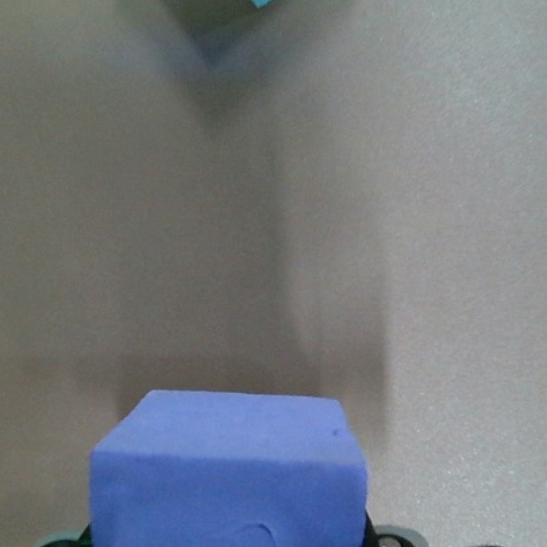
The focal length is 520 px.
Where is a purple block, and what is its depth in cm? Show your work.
Location: (228, 501)
Endpoints: (91, 509), (365, 509)
Apparent size = 365 - 91 = 274 px
Physical size ~ 5.9 cm
Distance = focal length * physical size / apparent size = 520 * 5.9 / 274 = 11.2 cm
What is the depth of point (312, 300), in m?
0.18
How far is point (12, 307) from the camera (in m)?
0.19
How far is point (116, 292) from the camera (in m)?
0.19
